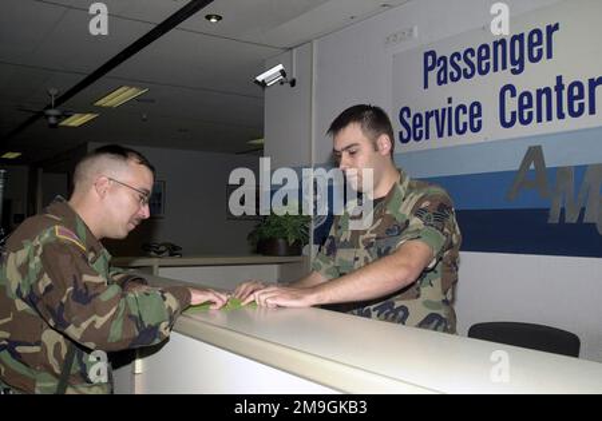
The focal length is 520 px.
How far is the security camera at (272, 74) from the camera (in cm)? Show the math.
Endpoints: (253, 81), (295, 78)
True size ~ 38.5 cm
Apparent size = sqrt((295 - 253)**2 + (81 - 78)**2) = 42 px
Distance = focal length * true size / apparent size = 520 * 38.5 / 42 = 476.7 cm
